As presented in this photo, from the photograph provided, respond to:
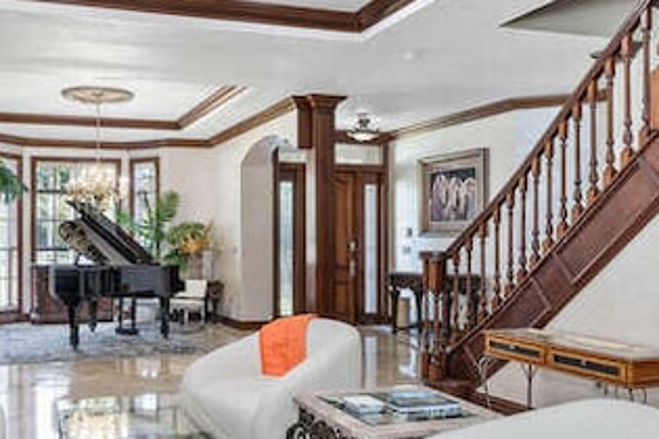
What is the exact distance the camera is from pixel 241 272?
9262 mm

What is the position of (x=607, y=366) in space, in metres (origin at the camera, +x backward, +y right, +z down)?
(-3.86, 1.37, 0.74)

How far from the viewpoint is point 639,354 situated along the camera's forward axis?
12.7 ft

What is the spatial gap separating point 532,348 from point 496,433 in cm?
209

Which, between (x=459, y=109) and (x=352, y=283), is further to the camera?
(x=352, y=283)

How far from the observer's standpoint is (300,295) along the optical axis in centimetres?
764

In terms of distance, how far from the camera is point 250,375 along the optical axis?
13.8ft

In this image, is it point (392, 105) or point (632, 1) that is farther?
point (392, 105)

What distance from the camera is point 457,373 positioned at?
219 inches

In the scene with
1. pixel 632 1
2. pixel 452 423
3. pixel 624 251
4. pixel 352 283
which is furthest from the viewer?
pixel 352 283

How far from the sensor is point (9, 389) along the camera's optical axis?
5.51m

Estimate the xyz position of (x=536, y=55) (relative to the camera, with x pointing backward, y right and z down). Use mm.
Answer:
(-6185, 1604, -1289)

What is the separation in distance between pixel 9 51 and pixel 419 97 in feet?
13.3

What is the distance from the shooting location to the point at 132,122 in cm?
946

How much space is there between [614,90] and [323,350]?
253cm

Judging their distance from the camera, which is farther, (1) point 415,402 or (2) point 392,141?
(2) point 392,141

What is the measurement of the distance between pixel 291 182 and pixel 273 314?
1791 mm

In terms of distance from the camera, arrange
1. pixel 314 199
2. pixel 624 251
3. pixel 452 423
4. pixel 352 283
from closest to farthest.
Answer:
pixel 452 423 → pixel 624 251 → pixel 314 199 → pixel 352 283

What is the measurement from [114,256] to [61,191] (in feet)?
8.60

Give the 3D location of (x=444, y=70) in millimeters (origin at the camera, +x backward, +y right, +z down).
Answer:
(-6423, 932, -1243)

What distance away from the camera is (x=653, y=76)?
4.08 m

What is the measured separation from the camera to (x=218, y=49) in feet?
17.3

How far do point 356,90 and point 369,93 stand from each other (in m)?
0.20
